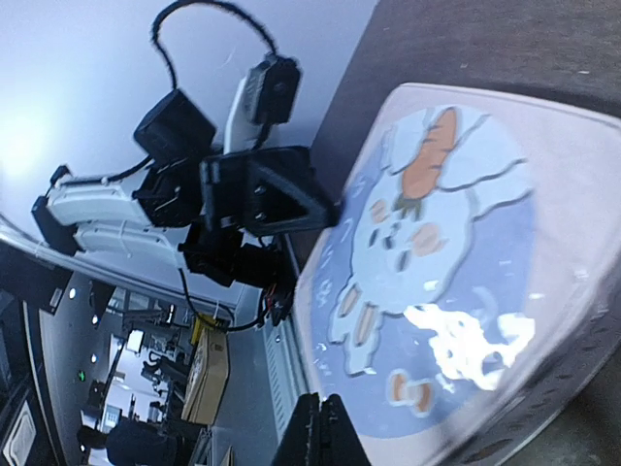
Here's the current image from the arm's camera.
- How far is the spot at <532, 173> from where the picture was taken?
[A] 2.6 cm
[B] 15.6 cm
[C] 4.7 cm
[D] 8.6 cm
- D
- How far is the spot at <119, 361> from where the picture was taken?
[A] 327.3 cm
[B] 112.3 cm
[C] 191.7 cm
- A
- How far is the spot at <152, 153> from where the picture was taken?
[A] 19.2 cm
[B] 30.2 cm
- B
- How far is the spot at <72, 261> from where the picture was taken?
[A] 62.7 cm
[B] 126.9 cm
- A
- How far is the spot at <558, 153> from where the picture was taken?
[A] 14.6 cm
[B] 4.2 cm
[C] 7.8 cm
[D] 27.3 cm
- C
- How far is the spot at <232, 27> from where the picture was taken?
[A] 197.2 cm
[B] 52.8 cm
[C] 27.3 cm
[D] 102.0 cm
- B
